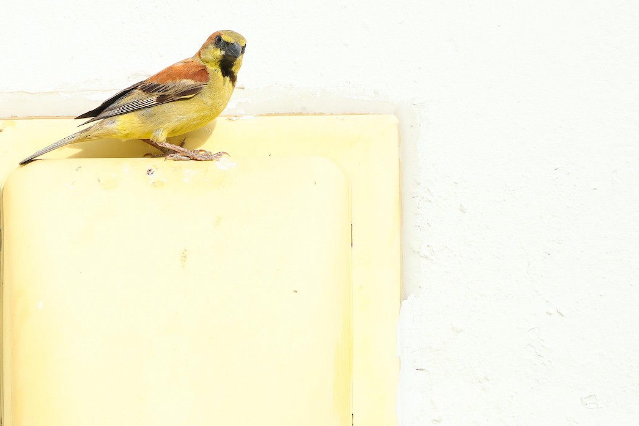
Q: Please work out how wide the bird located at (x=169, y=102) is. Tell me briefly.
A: Probably around 5.0 cm.
